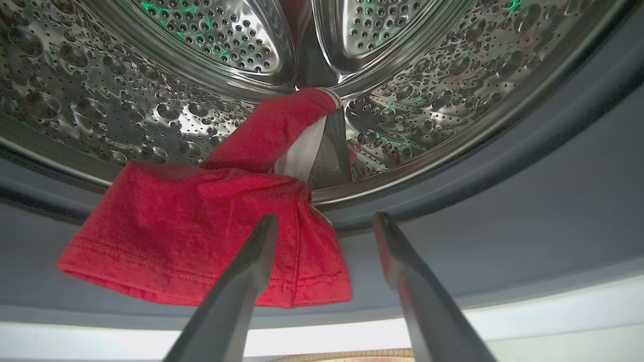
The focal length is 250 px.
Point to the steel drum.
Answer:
(427, 90)

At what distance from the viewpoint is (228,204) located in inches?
5.57

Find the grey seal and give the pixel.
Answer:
[502, 210]

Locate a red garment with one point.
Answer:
(176, 220)
